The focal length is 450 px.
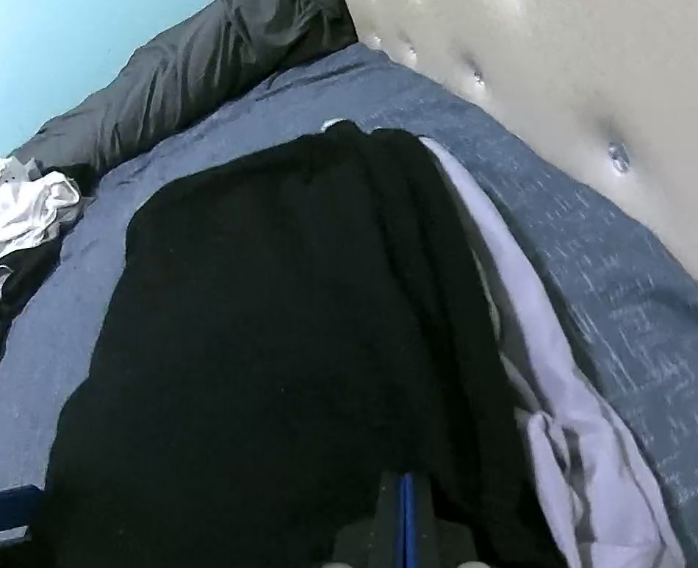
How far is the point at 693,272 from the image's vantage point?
0.581 ft

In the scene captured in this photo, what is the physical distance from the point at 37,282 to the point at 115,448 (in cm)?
65.6

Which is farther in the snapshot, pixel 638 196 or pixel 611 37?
pixel 638 196

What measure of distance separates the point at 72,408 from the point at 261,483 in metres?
0.134

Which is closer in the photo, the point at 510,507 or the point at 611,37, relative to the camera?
the point at 510,507

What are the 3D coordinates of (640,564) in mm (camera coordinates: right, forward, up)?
(64, 70, -60)

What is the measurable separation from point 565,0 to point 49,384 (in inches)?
21.17

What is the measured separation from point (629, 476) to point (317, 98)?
63.6cm

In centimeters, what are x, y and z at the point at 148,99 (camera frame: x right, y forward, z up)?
(-43.7, 85.5, 41.2)

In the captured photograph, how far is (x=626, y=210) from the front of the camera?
0.222 meters

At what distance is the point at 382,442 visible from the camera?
0.121 meters

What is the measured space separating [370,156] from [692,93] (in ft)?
0.513

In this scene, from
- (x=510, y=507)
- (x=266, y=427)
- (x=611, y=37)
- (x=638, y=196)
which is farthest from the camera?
(x=638, y=196)

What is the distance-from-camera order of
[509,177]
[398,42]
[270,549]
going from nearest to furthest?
[270,549] < [509,177] < [398,42]

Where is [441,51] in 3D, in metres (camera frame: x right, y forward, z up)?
(0.086, 0.416, 0.244)

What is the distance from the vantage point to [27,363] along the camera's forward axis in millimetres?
468

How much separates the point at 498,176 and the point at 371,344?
190 millimetres

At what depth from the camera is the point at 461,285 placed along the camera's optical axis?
14.5cm

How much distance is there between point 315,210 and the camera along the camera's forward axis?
21.1 cm

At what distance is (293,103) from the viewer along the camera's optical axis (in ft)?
2.229

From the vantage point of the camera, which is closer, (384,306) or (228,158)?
(384,306)

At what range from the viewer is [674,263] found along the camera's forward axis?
0.570ft

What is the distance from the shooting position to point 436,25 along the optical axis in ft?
1.298
